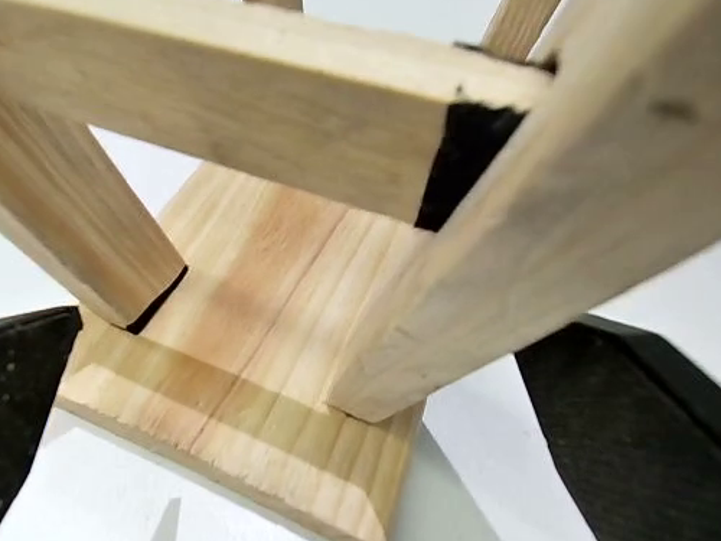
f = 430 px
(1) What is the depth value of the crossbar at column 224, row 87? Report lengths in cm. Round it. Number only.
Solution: 5
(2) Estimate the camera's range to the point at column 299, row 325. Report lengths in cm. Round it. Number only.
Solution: 17
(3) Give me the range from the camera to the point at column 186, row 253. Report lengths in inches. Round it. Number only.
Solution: 7
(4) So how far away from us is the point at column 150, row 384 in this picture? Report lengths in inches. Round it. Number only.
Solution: 6
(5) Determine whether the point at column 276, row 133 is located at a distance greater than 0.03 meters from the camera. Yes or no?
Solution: yes
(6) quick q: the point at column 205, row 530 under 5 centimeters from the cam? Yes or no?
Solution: no
